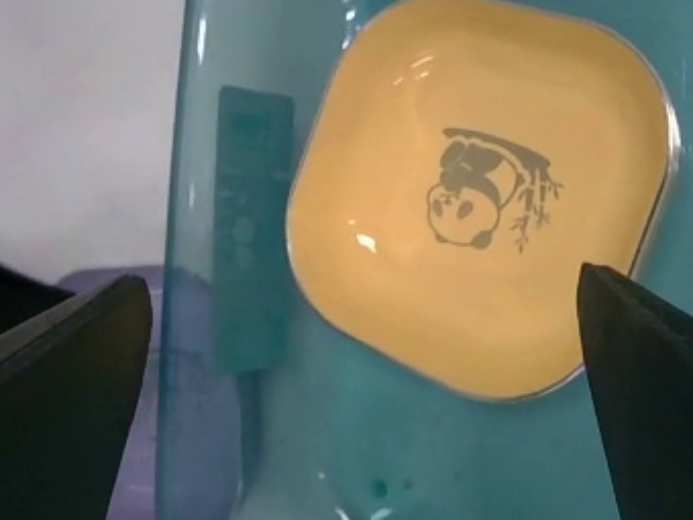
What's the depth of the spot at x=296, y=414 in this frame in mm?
Approximately 382 millimeters.
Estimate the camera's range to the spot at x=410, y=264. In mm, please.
Estimated at 345 millimeters.
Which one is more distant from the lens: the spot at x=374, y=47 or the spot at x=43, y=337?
My answer is the spot at x=374, y=47.
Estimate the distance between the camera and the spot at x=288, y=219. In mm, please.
Roughly 342 millimeters from the viewpoint.
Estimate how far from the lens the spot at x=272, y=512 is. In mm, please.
It's 367 millimeters away.
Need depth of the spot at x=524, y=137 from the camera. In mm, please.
The camera is 322 millimeters from the spot at x=524, y=137.
